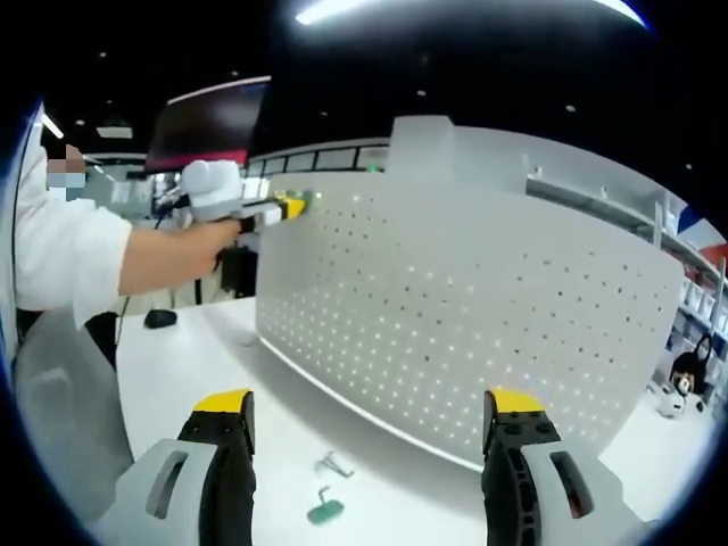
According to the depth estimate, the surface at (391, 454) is 28.4 cm from the camera.
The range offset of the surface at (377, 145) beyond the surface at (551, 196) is 181.4 cm.
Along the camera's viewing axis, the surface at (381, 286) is 32.0 cm out.
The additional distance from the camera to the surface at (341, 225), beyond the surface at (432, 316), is 6.5 cm.
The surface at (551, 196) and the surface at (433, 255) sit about 238.8 cm from each other.
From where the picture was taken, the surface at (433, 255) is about 27.6 cm away.
